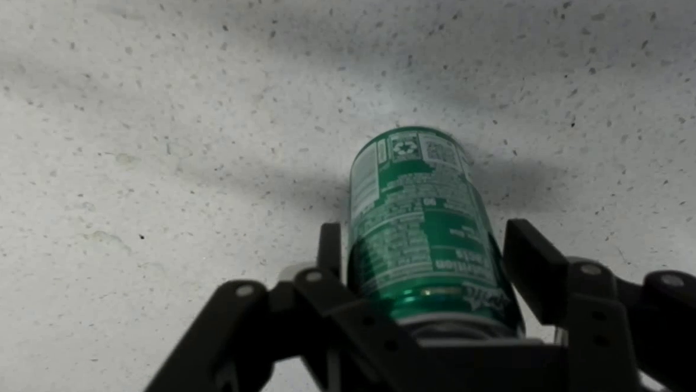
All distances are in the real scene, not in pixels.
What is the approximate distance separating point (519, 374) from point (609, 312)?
28 mm

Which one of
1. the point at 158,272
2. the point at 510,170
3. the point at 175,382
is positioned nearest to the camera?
the point at 175,382

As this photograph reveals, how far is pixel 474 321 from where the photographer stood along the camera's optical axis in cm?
11.8

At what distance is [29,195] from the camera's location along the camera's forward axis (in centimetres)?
21.8

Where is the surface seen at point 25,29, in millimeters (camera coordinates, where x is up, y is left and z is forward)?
(63, 123, 165)

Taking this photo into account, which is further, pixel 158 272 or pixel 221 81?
pixel 158 272

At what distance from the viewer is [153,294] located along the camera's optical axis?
0.266m

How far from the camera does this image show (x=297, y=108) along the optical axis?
0.599 ft

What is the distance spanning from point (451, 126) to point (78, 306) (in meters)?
0.254

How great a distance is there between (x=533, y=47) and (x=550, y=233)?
0.100 m

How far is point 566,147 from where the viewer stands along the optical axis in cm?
18.9

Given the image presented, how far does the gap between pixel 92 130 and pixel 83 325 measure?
163mm

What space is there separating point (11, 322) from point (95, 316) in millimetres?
62

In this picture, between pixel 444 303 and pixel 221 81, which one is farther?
pixel 221 81

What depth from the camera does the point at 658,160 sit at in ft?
0.630

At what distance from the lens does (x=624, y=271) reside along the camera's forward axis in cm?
23.7

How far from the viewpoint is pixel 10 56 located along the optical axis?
0.566 feet

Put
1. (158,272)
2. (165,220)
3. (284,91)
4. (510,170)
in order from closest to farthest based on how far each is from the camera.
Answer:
(284,91) → (510,170) → (165,220) → (158,272)

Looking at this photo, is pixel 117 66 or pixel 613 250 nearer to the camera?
pixel 117 66

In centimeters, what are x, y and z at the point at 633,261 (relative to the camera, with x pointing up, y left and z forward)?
(-3.5, -15.1, 23.2)

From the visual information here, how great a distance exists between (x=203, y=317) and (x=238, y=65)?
10.5 centimetres

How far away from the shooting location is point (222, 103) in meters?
0.182

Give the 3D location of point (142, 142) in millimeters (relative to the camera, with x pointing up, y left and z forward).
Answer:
(24, 93, 196)
